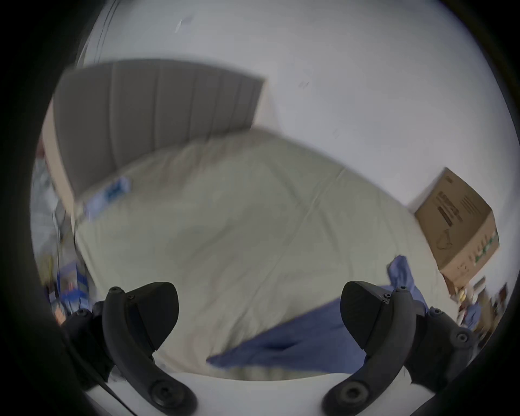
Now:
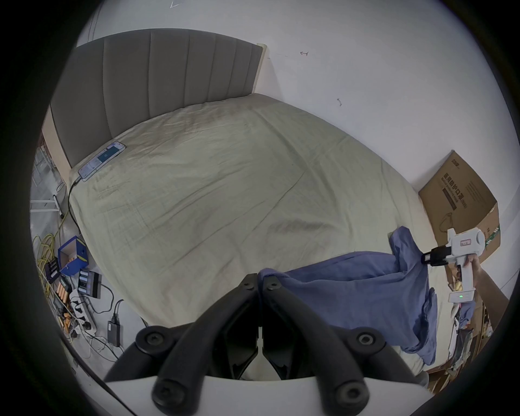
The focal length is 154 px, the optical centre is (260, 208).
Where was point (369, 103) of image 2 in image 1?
[364, 132]
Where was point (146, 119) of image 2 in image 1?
[150, 151]
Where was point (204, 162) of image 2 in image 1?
[212, 209]
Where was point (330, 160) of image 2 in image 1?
[330, 198]
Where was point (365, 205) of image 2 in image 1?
[364, 241]
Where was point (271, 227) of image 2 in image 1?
[280, 276]
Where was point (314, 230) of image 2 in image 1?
[318, 274]
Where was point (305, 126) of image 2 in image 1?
[304, 162]
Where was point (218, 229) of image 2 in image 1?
[231, 281]
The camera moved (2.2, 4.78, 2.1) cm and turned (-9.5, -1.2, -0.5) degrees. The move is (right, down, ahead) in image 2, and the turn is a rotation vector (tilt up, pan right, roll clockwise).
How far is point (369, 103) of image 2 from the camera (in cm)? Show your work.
Match in image 1: (364, 132)
Lens distortion: too large to triangulate
Estimated depth ≈ 64.2 cm
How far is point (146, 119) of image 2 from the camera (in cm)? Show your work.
Match in image 1: (150, 151)
Lens distortion: too large to triangulate
Estimated depth ≈ 37.9 cm
